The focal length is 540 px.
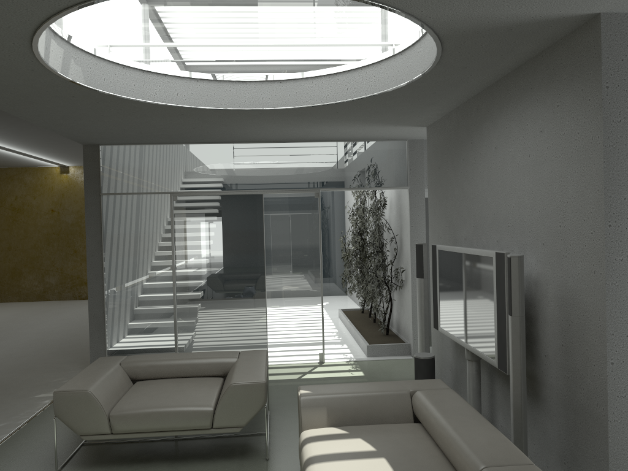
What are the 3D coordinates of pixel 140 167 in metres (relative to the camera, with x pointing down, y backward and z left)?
(-0.81, -6.48, 2.06)

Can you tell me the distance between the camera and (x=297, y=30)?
3.62 meters

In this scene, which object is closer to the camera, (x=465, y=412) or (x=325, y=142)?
(x=465, y=412)

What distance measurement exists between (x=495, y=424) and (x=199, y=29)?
3.61m

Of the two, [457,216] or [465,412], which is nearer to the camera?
[465,412]

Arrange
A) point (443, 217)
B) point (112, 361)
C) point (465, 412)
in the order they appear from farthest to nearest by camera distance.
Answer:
point (443, 217) → point (112, 361) → point (465, 412)

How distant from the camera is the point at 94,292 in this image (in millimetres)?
6459

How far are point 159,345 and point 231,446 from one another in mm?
2687

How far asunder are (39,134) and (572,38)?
8.41 meters

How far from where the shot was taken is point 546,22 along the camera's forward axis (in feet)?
9.38

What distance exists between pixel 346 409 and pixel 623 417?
1.55 meters

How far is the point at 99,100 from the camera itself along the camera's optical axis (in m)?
4.27

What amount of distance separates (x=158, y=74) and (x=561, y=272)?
3.33 m

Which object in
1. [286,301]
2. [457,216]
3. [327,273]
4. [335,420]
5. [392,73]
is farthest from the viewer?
[327,273]

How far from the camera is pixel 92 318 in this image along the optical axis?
6.46 m

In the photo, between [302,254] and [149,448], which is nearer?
[149,448]

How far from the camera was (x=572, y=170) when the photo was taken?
9.95 feet

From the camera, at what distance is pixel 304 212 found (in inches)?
259

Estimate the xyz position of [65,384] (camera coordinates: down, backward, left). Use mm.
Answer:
(1073, -3907, 1782)

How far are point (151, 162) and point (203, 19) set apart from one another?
133 inches

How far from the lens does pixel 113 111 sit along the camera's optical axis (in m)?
4.68

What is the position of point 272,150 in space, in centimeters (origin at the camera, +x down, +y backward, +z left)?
(-103, -659, 50)

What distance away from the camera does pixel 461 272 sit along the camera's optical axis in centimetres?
424
